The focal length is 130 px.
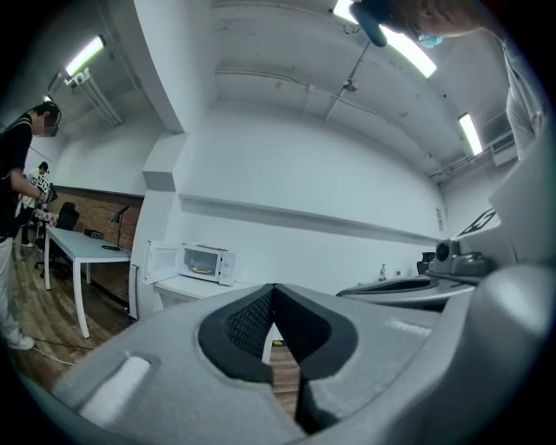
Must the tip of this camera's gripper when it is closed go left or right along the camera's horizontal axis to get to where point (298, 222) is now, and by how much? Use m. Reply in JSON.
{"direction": "right", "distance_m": 0.228}

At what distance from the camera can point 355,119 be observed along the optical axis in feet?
5.412

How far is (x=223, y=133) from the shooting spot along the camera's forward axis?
1.379 m

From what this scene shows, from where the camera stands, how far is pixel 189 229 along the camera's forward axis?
4.084 feet

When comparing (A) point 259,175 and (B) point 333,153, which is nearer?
(A) point 259,175

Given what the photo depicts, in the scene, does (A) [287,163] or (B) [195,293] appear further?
(A) [287,163]

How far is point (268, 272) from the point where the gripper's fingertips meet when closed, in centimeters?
128.0

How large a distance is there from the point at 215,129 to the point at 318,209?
1.606 m

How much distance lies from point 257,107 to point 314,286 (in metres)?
2.528

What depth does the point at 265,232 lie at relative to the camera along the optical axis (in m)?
1.374

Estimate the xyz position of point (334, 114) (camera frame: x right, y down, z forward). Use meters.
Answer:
(0.909, -1.720, 1.664)

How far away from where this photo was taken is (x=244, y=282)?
3.879ft

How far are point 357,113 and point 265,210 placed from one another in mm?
2131

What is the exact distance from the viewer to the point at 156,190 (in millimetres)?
1085

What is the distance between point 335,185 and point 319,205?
37.7 cm

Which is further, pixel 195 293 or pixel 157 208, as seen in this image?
pixel 157 208

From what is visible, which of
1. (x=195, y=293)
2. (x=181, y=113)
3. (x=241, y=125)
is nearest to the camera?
(x=195, y=293)

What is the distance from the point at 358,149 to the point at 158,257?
104.81 inches

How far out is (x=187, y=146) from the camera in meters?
1.125

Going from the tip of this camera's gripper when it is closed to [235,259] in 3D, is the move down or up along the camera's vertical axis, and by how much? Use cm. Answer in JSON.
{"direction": "down", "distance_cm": 22.9}

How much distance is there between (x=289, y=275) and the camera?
4.337ft

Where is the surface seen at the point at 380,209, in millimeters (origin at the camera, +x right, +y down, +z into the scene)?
(1436, -157, 1541)

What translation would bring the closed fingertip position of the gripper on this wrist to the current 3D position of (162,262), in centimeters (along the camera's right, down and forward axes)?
(-74.1, 21.5, 55.1)

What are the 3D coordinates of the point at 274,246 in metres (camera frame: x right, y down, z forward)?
(-0.035, 0.266, 1.359)

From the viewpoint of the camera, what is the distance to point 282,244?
4.520 feet

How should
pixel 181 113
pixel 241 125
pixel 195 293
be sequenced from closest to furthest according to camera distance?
pixel 195 293 → pixel 181 113 → pixel 241 125

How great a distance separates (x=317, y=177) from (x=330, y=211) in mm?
424
